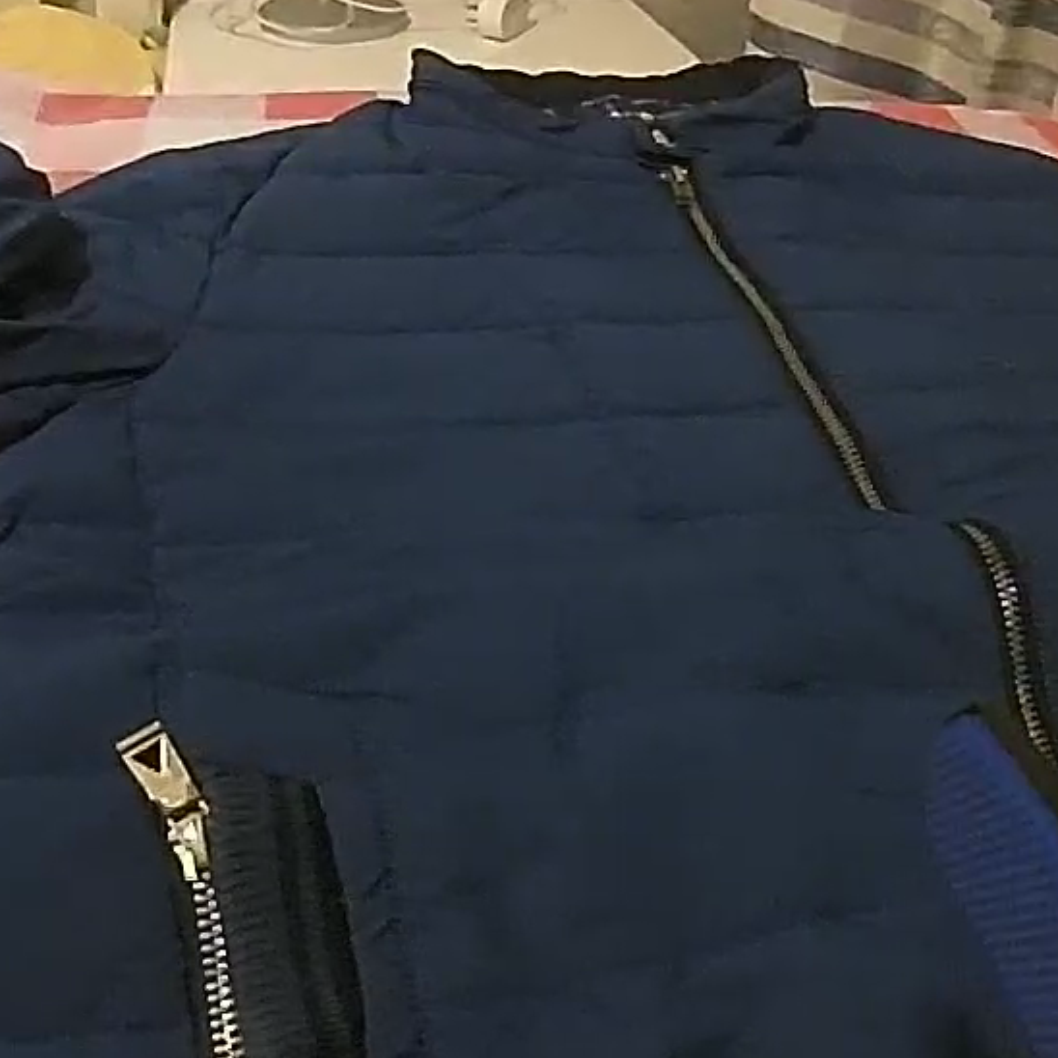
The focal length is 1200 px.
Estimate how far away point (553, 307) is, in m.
0.426
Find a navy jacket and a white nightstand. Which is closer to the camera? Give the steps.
Navy jacket: pixel (394, 454), depth ≈ 34.9 cm
White nightstand: pixel (587, 37), depth ≈ 116.9 cm
Compare the depths: 34.9 < 116.9
Answer: navy jacket
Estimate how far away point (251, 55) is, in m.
1.094
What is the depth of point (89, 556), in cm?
29.5
